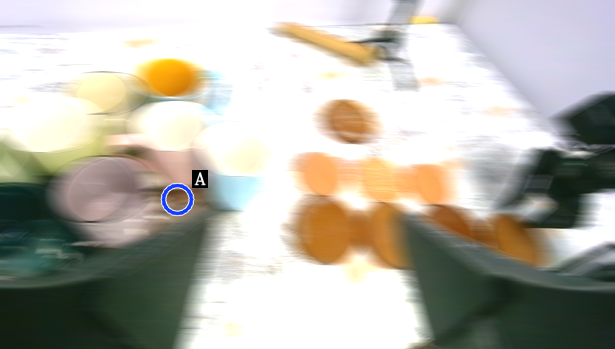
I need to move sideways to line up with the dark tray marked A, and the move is 19 cm left.
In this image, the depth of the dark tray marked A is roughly 45 cm.
